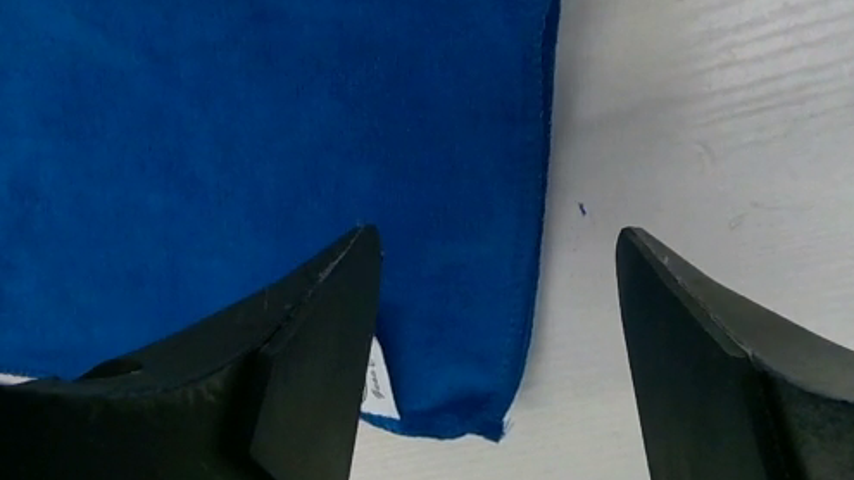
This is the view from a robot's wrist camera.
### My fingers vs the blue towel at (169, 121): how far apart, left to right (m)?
0.10 meters left, more or less.

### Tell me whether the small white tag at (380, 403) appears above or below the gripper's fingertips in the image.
The small white tag at (380, 403) appears below the gripper's fingertips in the image.

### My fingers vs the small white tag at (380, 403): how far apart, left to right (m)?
0.04 meters left, more or less.

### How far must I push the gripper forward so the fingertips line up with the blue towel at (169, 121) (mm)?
I'd say 54 millimeters.

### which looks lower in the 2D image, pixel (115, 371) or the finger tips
In the 2D image, pixel (115, 371) appears lower than the finger tips.

